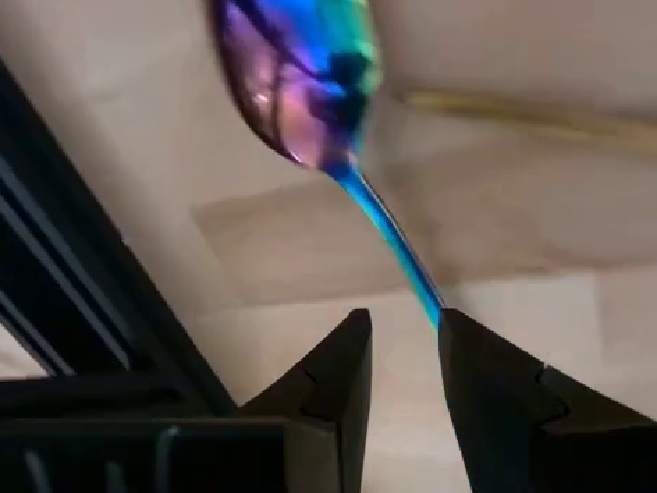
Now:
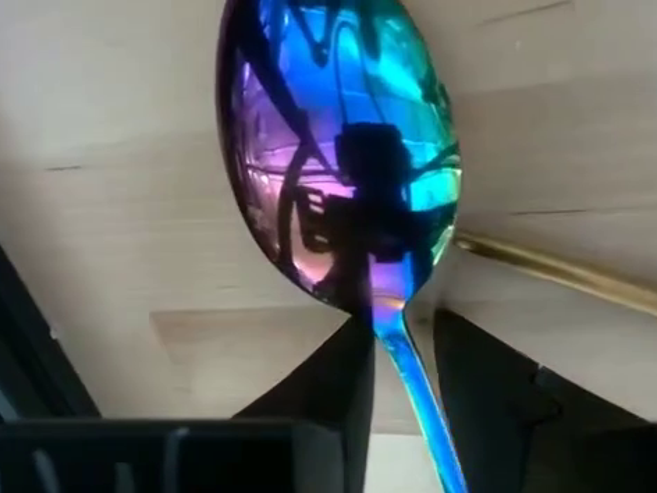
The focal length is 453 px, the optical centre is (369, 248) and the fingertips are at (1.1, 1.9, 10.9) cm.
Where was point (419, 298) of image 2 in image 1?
[383, 160]
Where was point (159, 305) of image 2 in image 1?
[195, 200]
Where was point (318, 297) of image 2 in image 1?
[302, 164]
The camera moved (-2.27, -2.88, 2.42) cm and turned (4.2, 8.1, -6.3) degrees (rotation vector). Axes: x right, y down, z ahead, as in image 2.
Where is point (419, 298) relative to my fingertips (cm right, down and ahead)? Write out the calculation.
Match in image 1: (383, 160)
Lens distortion: small
Corrected for the turn = (383, 160) rotated by (-4.2, -8.1, 6.3) degrees = (327, 192)
Parallax in y = 192 - 298 = -106 px
Pixels from centre = 192 - 248 = -56 px
Depth = (focal length * move down - pixels from centre * move ahead) / parallax = (453 * (-2.88) - (-56) * 2.42) / (-106) = (-1304.64 - (-135.52)) / (-106) = -1169.12 / (-106) = 11.0 cm
Right of the camera = (x - centre x) * depth / focal length = (419 - 369) * 11.0 / 453 = 1.2 cm
Down from the camera = (y - centre y) * depth / focal length = (298 - 248) * 11.0 / 453 = 1.2 cm
From the fingertips = (right, down, depth) - fingertips = (1.2, 1.2, 11.0) - (1.1, 1.9, 10.9) = (0.1, -0.7, 0.1) cm
Is that point where the fingertips would close? yes
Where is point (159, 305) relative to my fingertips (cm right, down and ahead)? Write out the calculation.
Match in image 1: (195, 200)
Lens distortion: small
Corrected for the turn = (195, 200) rotated by (-4.2, -8.1, 6.3) degrees = (123, 208)
Parallax in y = 208 - 305 = -97 px
Pixels from centre = 208 - 248 = -40 px
Depth = (focal length * move down - pixels from centre * move ahead) / parallax = (453 * (-2.88) - (-40) * 2.42) / (-97) = (-1304.64 - (-96.8)) / (-97) = -1207.84 / (-97) = 12.5 cm
Right of the camera = (x - centre x) * depth / focal length = (159 - 369) * 12.5 / 453 = -5.8 cm
Down from the camera = (y - centre y) * depth / focal length = (305 - 248) * 12.5 / 453 = 1.6 cm
From the fingertips = (right, down, depth) - fingertips = (-5.8, 1.6, 12.5) - (1.1, 1.9, 10.9) = (-6.9, -0.3, 1.6) cm
Is that point where the fingertips would close? no
